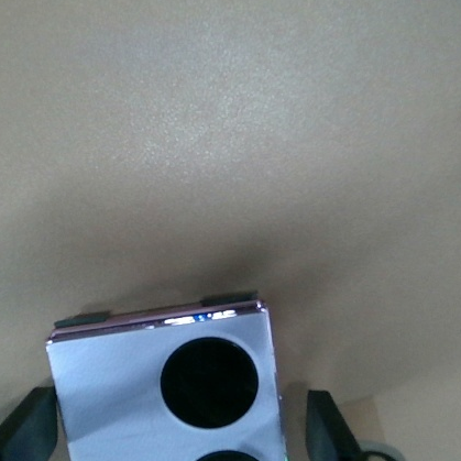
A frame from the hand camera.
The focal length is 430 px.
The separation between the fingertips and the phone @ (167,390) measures 30mm.
